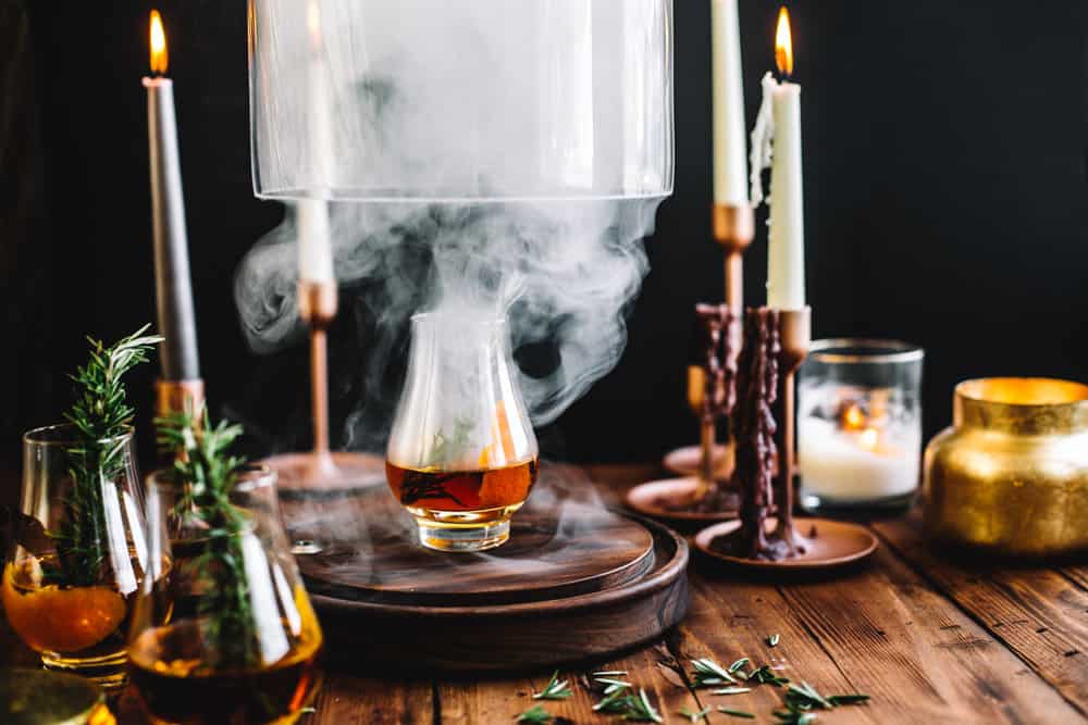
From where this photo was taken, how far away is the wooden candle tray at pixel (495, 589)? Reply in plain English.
The wooden candle tray at pixel (495, 589) appears at a camera distance of 88.0 cm.

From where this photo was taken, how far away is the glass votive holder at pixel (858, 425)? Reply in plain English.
The glass votive holder at pixel (858, 425) appears at a camera distance of 114.6 cm.

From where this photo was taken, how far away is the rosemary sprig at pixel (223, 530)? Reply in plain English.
The rosemary sprig at pixel (223, 530) appears at a camera distance of 76.3 cm.

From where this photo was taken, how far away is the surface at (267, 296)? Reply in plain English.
The surface at (267, 296) appears at a camera distance of 131.3 cm.

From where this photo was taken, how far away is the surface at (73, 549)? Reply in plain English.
The surface at (73, 549) appears at a camera distance of 84.8 cm.

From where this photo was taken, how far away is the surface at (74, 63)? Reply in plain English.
The surface at (74, 63) appears at a camera distance of 123.1 cm.

